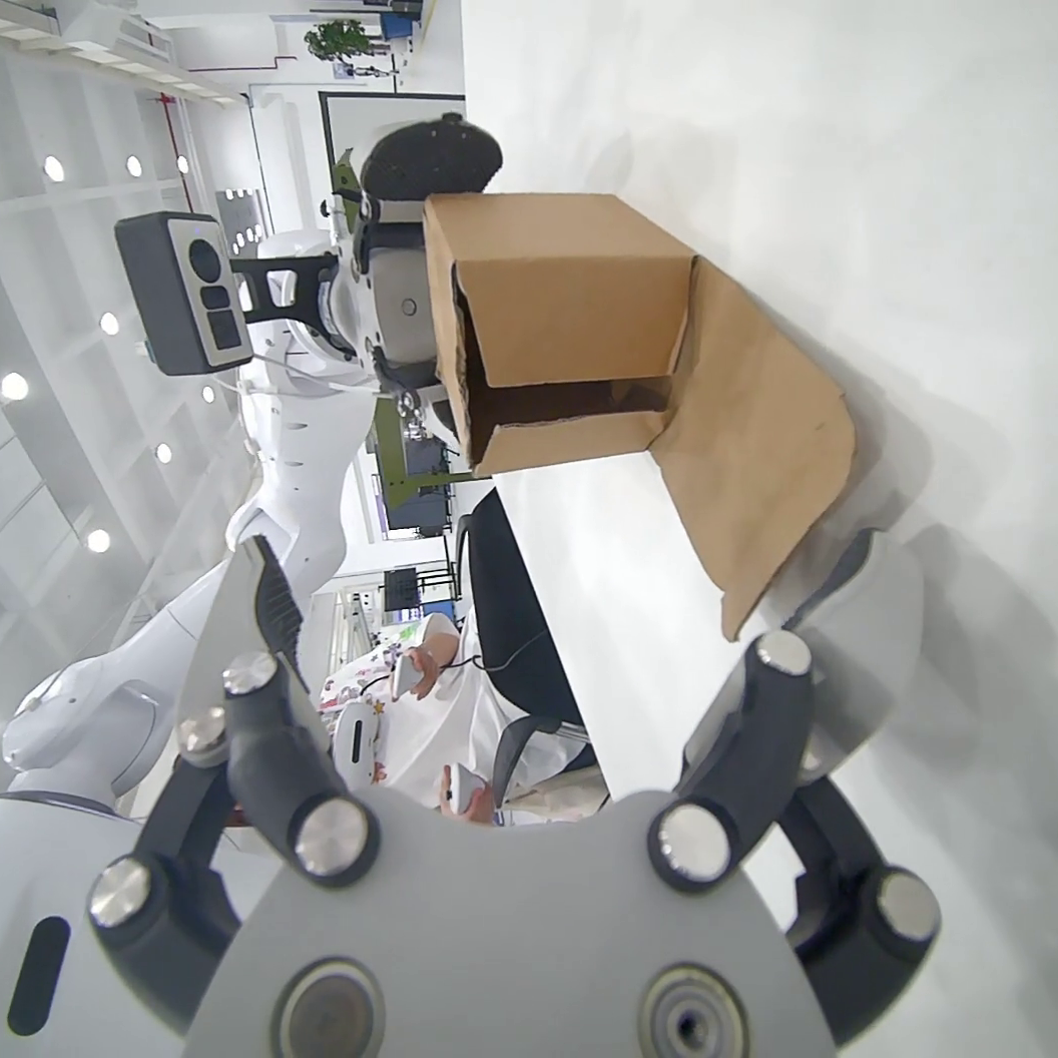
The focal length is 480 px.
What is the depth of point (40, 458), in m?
3.62
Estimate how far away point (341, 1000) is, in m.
0.04
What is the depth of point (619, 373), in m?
0.16
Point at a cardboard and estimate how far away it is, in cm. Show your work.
Position in the image: (585, 336)
Edges: (554, 463), (696, 255)
Size in pixels = sqrt((696 - 554)^2 + (463 - 255)^2) = 252 px
Actual size: about 8.4 cm
Distance from the camera = focal length * actual size / size in pixels = 480 * 8.4 / 252 = 16.0 cm
